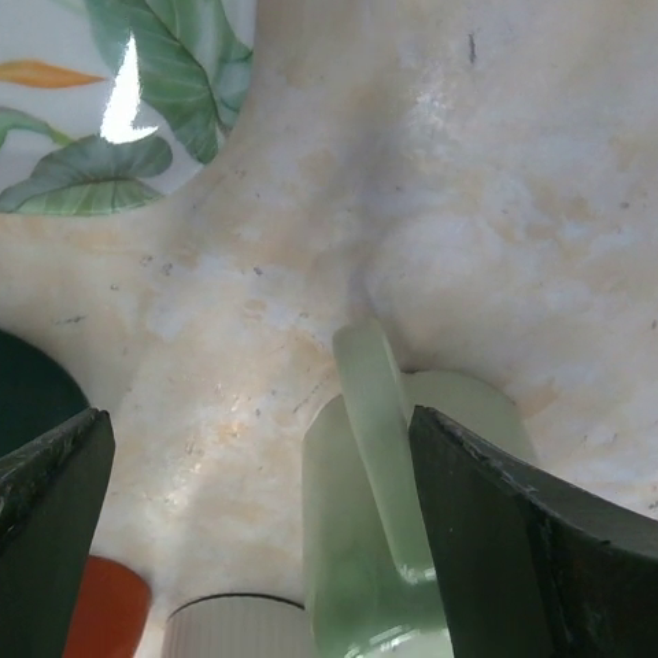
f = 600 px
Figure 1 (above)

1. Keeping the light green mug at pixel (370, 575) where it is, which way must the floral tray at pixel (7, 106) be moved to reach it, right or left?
right
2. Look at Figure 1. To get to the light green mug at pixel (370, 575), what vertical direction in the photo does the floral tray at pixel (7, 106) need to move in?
down
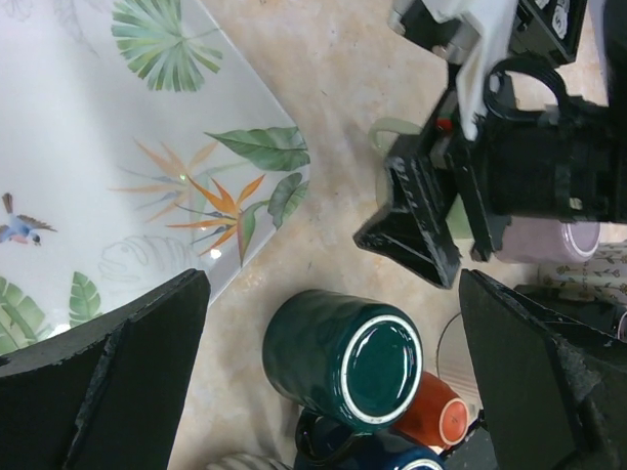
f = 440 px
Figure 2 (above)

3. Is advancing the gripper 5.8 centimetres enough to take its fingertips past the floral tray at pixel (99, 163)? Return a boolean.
false
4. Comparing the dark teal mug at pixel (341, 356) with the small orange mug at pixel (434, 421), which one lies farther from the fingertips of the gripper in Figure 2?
the small orange mug
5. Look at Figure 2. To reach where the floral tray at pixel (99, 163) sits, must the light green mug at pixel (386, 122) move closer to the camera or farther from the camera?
closer
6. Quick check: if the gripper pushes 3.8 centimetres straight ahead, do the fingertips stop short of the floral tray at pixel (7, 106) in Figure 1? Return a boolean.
true
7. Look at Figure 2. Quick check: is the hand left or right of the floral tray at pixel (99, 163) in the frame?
right
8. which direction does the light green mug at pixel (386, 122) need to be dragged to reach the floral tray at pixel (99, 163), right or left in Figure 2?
left
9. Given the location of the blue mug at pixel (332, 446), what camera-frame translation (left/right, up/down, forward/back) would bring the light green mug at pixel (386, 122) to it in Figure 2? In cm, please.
5.0 centimetres left, 25.4 centimetres down, 9.3 centimetres back
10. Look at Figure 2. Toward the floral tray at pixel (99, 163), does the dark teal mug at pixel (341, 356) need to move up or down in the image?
up
